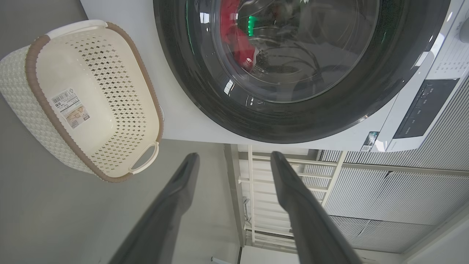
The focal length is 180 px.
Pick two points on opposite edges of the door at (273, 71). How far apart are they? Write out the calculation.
Real size ≈ 46.7 cm
Edges: (172, 71), (410, 71)
Size in the image = 410 - 172 = 238 px
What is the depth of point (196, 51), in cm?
38.3
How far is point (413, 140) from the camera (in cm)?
44.7
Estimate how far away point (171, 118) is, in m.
0.549
